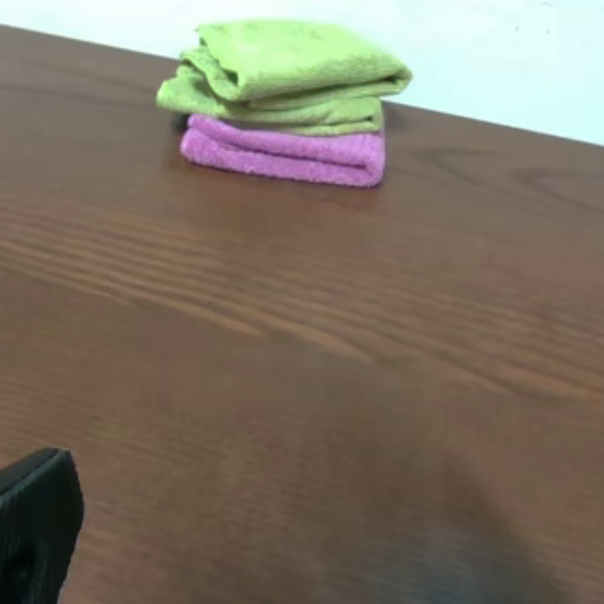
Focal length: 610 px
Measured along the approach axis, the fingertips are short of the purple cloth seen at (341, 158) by 37.4 cm.
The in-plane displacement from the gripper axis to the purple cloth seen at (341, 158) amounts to 0.9 cm left and 5.2 cm down.
